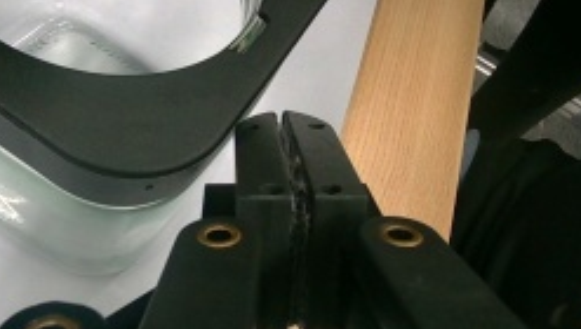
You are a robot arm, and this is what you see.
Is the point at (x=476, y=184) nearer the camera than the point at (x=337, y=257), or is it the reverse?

the point at (x=337, y=257)

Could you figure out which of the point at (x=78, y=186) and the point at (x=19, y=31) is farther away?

the point at (x=19, y=31)

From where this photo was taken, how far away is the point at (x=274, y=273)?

0.083 meters

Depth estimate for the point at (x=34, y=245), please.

0.136 meters

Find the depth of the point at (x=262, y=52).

0.088 meters

